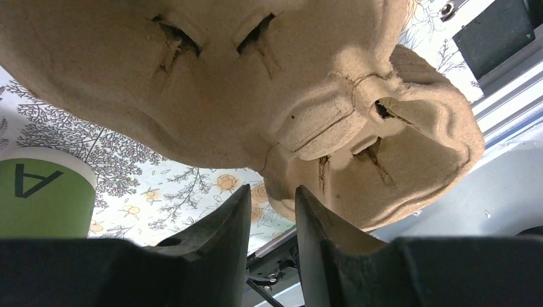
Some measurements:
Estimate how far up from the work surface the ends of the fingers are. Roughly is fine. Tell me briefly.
The drop is 0.07 m.

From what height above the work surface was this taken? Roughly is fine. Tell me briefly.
The camera is at 0.16 m.

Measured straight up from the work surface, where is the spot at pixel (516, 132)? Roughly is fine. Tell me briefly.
It's 0.00 m up.

